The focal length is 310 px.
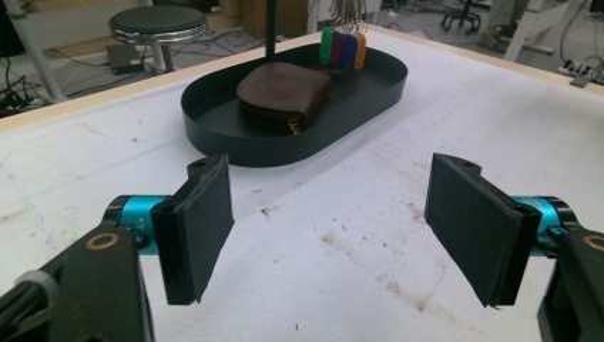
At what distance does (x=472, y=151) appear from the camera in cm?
30.6

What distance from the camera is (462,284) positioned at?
0.191m

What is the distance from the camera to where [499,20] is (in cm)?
270.2

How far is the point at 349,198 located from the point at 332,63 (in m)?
0.238

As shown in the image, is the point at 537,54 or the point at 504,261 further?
the point at 537,54

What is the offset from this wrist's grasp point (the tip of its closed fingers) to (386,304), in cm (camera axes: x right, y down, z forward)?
(4.0, 7.0, 6.5)

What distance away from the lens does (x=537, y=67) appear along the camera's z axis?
236.4 centimetres

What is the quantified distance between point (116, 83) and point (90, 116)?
178.6 cm

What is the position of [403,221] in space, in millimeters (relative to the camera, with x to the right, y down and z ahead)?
(76, 38, 230)

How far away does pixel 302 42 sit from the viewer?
1.815ft

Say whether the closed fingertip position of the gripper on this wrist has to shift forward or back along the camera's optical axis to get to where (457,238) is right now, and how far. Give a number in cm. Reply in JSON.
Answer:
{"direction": "back", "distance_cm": 2.0}

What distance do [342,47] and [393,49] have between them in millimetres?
184

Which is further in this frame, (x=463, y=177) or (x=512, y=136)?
(x=512, y=136)

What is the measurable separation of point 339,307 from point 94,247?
0.144m

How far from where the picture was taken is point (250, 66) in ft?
1.221

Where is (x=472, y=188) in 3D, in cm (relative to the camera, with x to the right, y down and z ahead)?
(4.8, 0.5, 8.6)

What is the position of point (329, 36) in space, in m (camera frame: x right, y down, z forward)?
(0.035, -0.171, 0.393)

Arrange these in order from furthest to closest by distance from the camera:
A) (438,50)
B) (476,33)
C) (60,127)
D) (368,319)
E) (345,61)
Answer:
1. (476,33)
2. (438,50)
3. (345,61)
4. (60,127)
5. (368,319)

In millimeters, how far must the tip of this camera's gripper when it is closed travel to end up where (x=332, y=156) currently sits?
176

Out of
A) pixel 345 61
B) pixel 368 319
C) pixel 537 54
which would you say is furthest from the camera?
pixel 537 54

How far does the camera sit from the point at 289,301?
0.177 meters

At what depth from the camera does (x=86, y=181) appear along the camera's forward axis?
0.244 m

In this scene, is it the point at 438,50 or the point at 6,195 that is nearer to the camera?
the point at 6,195

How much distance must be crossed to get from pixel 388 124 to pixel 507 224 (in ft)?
0.907

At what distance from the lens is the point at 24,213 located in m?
0.216

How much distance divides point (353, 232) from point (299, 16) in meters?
2.496

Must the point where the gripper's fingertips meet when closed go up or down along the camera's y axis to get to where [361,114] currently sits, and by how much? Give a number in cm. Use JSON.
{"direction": "up", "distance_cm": 6.6}
